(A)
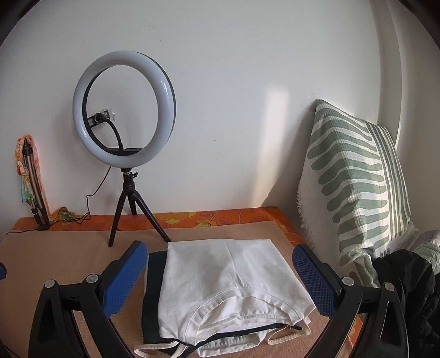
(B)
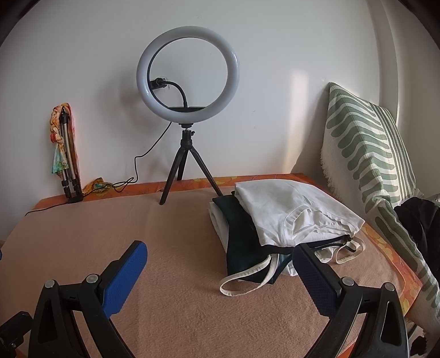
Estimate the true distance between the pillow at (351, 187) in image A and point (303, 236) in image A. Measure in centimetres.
23.2cm.

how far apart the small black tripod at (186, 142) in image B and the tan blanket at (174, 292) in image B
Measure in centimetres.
36.2cm.

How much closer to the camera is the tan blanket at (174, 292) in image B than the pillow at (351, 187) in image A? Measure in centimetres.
16.8cm.

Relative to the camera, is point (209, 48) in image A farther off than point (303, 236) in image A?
No.

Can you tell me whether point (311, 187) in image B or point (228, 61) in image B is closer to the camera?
Point (228, 61) in image B.

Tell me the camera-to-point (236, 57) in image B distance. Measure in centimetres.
33.0cm.

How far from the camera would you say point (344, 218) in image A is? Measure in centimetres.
40.8cm.

